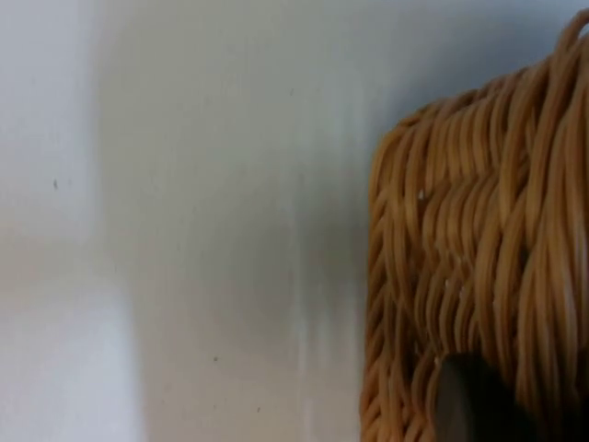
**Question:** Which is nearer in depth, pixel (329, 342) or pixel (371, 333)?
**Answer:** Of pixel (329, 342) and pixel (371, 333), nearest the camera position is pixel (371, 333).

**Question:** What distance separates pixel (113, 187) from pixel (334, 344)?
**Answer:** The estimated distance from pixel (334, 344) to pixel (113, 187) is 91mm.

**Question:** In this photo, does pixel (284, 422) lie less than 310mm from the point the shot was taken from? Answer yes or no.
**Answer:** yes

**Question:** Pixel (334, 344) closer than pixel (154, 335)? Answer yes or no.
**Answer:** no

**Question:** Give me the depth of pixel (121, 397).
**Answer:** By my estimate, pixel (121, 397) is 158mm from the camera.

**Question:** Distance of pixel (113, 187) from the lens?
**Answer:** The range from the camera to pixel (113, 187) is 150mm.

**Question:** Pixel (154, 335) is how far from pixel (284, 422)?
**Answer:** The 3D distance between pixel (284, 422) and pixel (154, 335) comes to 56mm.

